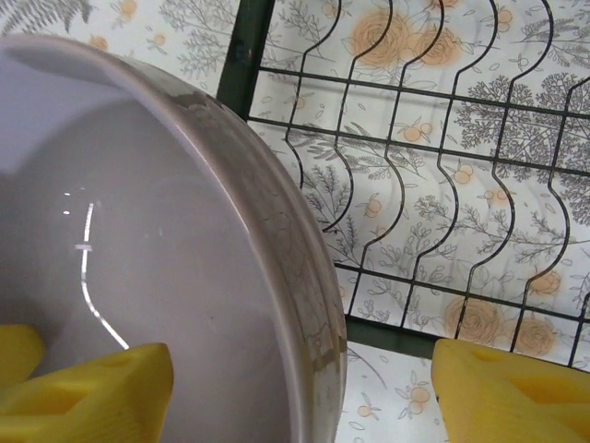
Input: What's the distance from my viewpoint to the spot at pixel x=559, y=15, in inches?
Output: Its depth is about 10.0 in.
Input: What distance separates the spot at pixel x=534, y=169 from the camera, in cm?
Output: Roughly 25.4 cm from the viewpoint.
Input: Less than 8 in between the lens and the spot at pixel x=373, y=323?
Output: Nope.
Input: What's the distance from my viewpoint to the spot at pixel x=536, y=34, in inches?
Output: Maybe 10.1 in.
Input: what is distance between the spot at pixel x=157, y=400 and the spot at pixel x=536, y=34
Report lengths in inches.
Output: The distance is about 12.6 in.
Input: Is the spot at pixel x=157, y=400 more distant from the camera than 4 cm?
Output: Yep.
